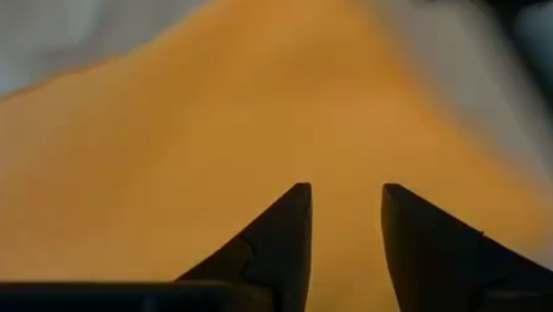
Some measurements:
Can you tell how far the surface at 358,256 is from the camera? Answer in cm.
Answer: Maybe 13.9 cm.
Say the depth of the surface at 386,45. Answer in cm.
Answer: 18.8 cm or so.
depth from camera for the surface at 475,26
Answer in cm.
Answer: It's 18.5 cm away.
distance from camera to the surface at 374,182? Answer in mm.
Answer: The camera is 153 mm from the surface at 374,182.
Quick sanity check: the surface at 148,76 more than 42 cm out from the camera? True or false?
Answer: False.
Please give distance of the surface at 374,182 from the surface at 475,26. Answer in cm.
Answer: It's about 9.7 cm.
